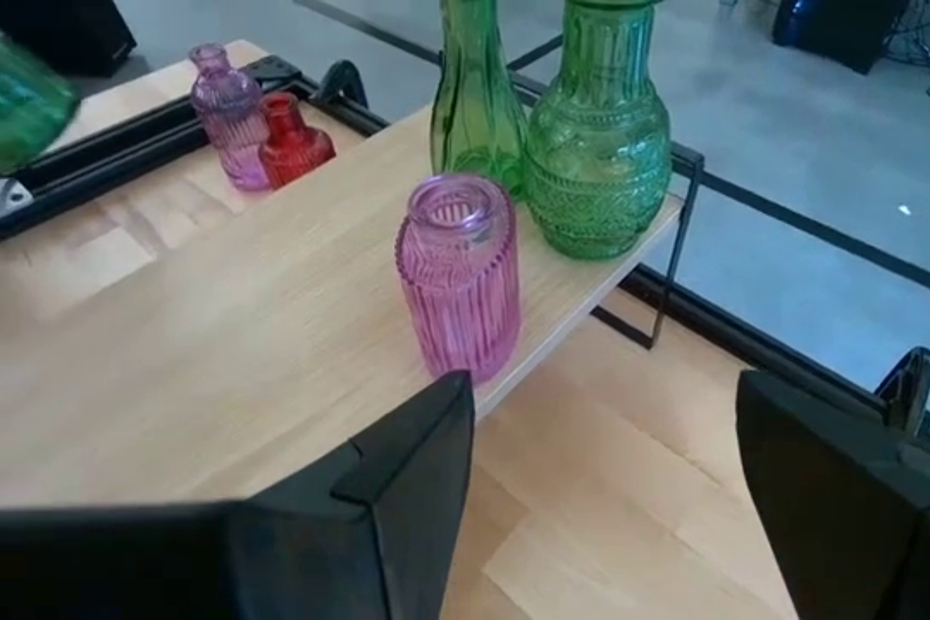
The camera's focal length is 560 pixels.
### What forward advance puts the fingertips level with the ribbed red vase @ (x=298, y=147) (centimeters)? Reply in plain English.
Along the gripper's pointing direction, the ribbed red vase @ (x=298, y=147) lies ahead of the fingertips by 37.1 cm.

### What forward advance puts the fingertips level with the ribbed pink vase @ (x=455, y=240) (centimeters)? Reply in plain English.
Along the gripper's pointing direction, the ribbed pink vase @ (x=455, y=240) lies ahead of the fingertips by 10.4 cm.

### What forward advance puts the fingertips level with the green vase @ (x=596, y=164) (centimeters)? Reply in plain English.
Along the gripper's pointing direction, the green vase @ (x=596, y=164) lies ahead of the fingertips by 16.1 cm.

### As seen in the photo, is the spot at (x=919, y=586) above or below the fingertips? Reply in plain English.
In the photo, the spot at (x=919, y=586) is below the fingertips.

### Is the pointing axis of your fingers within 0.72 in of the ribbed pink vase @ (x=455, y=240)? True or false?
False

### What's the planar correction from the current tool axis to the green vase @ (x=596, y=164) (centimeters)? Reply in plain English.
The in-plane displacement from the gripper axis to the green vase @ (x=596, y=164) amounts to 1.2 cm to the right and 2.7 cm up.

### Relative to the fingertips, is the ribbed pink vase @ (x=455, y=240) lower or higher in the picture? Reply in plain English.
The ribbed pink vase @ (x=455, y=240) is higher in the picture.

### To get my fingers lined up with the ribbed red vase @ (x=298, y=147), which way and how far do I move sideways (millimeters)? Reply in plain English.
Measured left/right from the fingertips, the ribbed red vase @ (x=298, y=147) sits 213 mm to the left.

